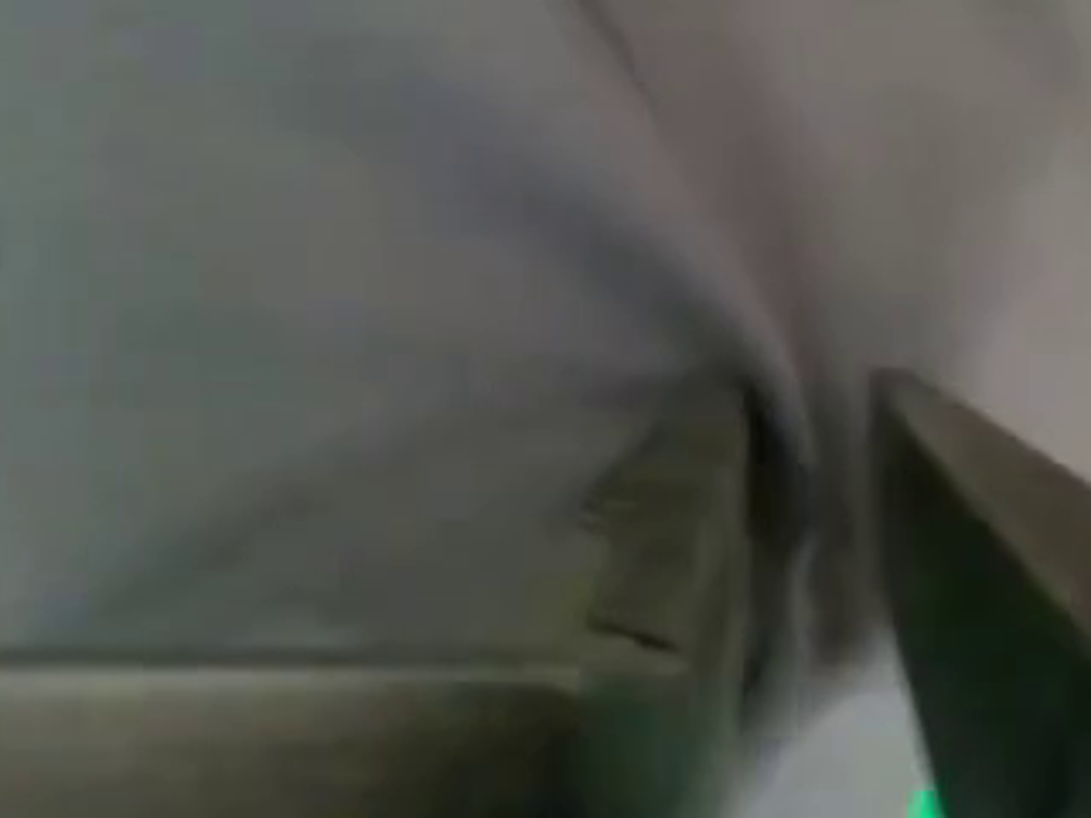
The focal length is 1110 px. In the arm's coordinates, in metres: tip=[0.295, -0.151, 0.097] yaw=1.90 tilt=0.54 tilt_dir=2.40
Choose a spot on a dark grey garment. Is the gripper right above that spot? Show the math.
Dark grey garment: at (775, 376)
Going straight down, the gripper lands at: (792, 449)
Error right in the picture ≈ -0.005 m
Error up in the picture ≈ 0.008 m
Picture right, in the arm's axes = (cos(yaw), sin(yaw)) = (cos(1.90), sin(1.90)) = (-0.323, 0.946)
Picture up, in the arm's axes = (-sin(yaw), cos(yaw)) = (-0.946, -0.323)
Move = error right · picture right + error up · picture up = -0.005 · (-0.323, 0.946) + 0.008 · (-0.946, -0.323) = (-0.006, -0.007) m
Target = tip + move = (0.295, -0.151) + (-0.006, -0.007) = (0.289, -0.158) m
Length of the move = √((-0.006)² + (-0.007)²) = 0.009 m
Lined up (within 0.02 m)? 0.009 < 0.02, so yes
